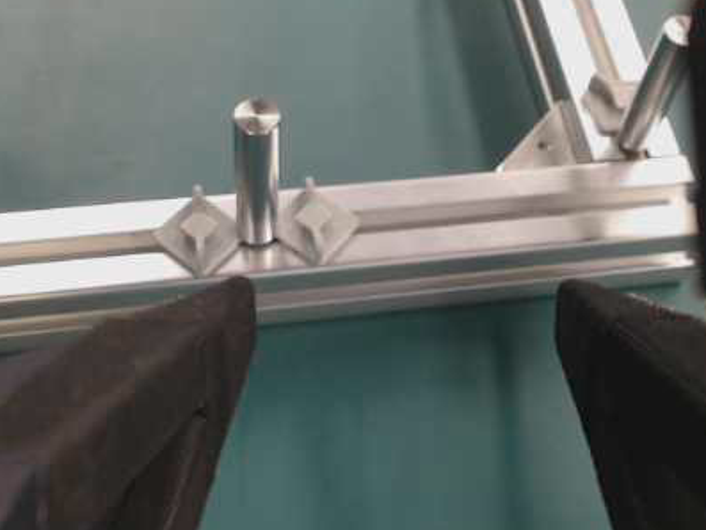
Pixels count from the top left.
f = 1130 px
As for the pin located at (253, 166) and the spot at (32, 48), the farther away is the spot at (32, 48).
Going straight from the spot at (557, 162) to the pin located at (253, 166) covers 11.3 cm.
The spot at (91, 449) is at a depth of 10.4 cm.
